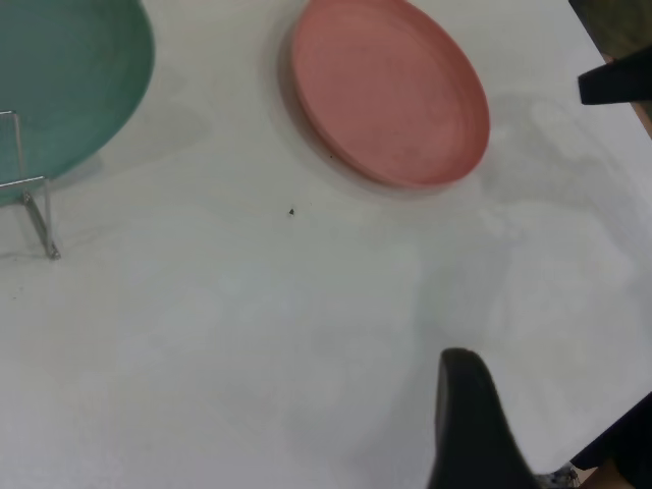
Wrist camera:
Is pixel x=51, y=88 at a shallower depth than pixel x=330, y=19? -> yes
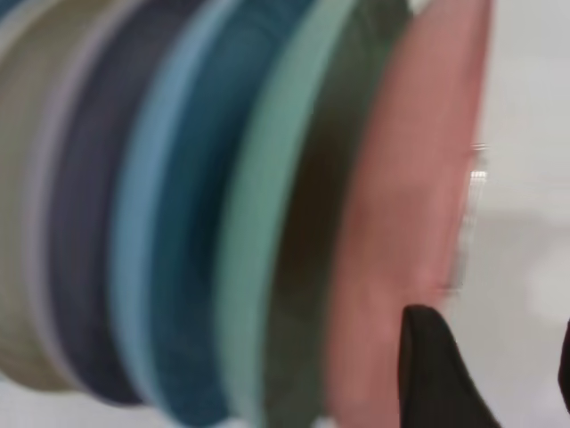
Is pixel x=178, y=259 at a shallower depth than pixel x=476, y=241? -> yes
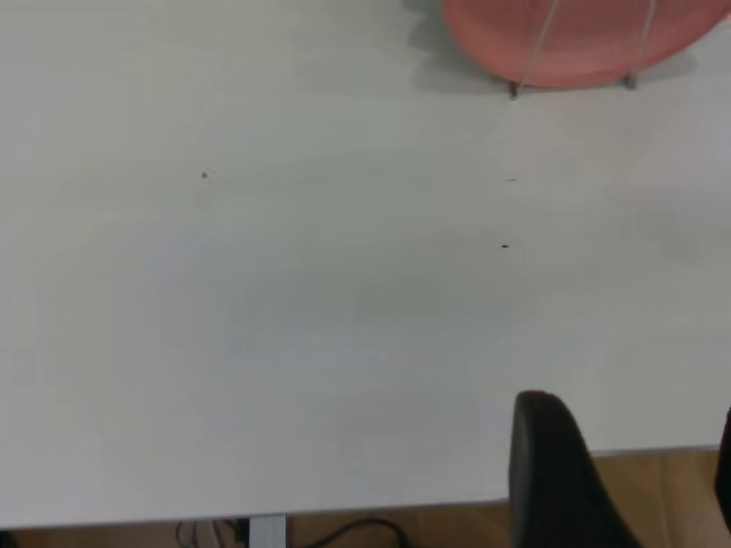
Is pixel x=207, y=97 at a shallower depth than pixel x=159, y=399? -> no
